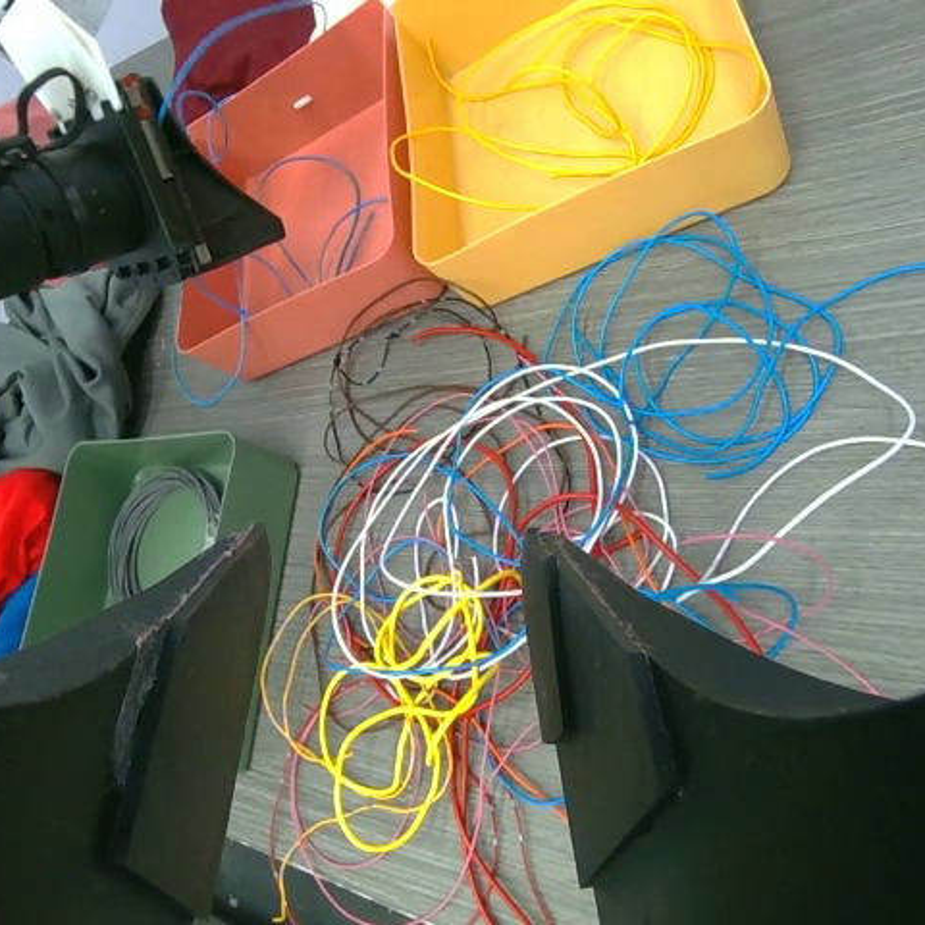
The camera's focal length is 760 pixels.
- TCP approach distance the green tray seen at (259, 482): 20cm.
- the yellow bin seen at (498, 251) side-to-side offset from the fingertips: 5cm to the right.
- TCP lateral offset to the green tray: 9cm to the left.
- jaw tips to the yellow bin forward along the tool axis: 25cm.
